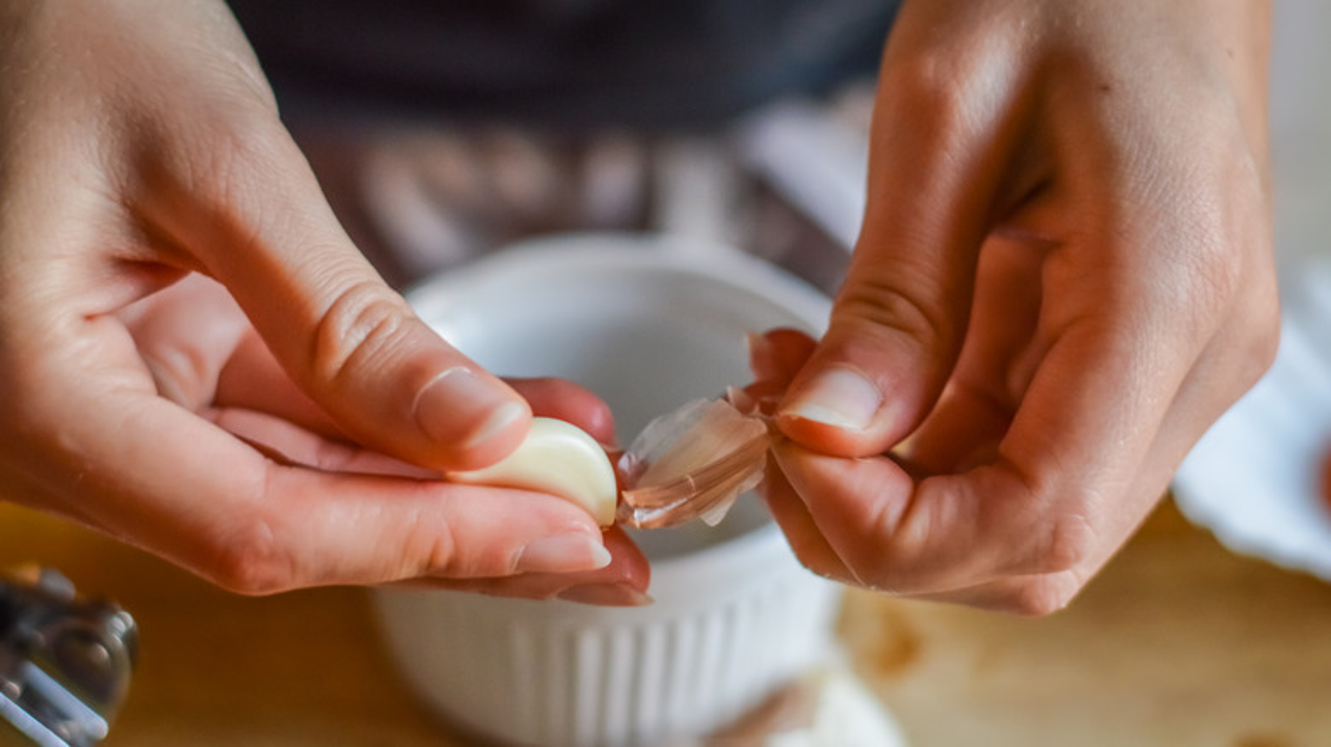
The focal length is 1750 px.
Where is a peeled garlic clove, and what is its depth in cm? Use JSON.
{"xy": [555, 468], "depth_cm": 27.3}
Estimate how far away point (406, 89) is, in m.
0.398
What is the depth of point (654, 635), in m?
0.332
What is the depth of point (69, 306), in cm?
25.7
